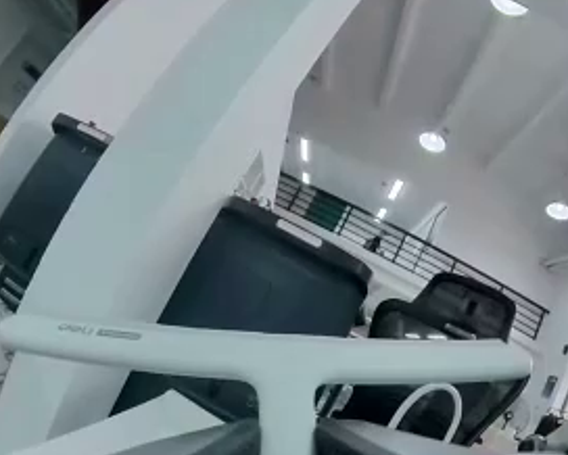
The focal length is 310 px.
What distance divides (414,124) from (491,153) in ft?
5.44

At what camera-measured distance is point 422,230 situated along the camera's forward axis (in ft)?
20.95

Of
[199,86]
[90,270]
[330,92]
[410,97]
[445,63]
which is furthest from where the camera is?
[330,92]

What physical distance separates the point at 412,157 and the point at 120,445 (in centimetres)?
674.5

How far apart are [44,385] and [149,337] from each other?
0.64 m

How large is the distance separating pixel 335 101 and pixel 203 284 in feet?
20.89

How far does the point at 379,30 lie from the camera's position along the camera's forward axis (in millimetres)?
4747

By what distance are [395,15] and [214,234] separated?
518.5 centimetres

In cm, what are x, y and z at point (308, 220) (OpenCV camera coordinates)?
(47.7, -15.1, 626.6)

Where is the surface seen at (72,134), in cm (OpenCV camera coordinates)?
(-73.8, -34.4, 98.1)

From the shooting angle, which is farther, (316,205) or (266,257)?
(316,205)

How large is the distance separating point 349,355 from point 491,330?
3.153 feet

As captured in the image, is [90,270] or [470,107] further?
[470,107]

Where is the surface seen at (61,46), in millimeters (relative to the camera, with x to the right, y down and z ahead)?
(-2669, -2286, 3174)

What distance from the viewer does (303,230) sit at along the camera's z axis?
82.2 cm

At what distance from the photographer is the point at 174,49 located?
1.55 meters

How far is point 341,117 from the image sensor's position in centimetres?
640.8

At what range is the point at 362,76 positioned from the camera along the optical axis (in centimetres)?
579.0

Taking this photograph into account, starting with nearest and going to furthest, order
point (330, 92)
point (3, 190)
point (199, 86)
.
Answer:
point (199, 86) → point (3, 190) → point (330, 92)

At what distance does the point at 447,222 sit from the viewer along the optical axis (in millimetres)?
6233

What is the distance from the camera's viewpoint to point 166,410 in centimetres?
57.7

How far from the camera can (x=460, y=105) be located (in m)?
5.23
